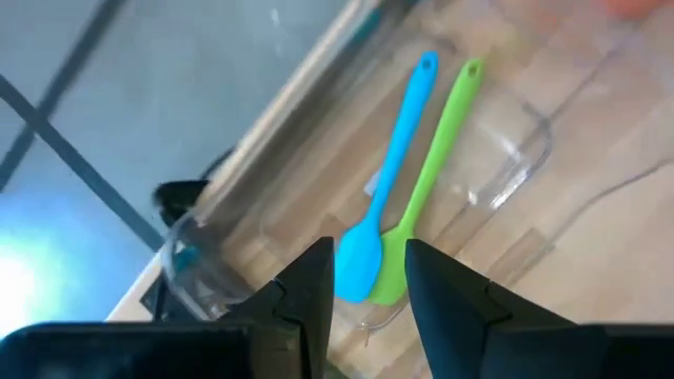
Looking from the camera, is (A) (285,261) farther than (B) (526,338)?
Yes

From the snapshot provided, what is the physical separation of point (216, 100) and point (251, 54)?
0.202 metres

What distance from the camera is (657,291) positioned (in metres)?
0.250

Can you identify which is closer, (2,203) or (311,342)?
(311,342)

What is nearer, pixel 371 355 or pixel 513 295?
pixel 513 295

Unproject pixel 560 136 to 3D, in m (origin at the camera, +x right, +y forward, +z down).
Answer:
(0.165, 0.254, -0.042)

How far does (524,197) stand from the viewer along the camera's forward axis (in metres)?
0.262

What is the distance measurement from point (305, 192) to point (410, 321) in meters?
0.141

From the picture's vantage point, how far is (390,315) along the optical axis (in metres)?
0.290

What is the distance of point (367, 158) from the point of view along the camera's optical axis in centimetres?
28.2

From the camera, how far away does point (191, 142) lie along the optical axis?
4.031 ft

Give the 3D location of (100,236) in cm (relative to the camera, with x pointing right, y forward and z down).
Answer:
(-95.7, 135.2, 17.4)

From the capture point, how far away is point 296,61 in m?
1.124

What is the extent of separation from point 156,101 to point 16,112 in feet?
2.196

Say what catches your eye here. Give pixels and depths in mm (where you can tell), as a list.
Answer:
- clear bin (506, 179)
- green spatula (419, 195): 269 mm
- blue spoon (384, 200): 274 mm

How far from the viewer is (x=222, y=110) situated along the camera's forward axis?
1193 millimetres

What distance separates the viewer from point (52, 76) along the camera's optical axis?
4.383ft

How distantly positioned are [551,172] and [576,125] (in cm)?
3.8
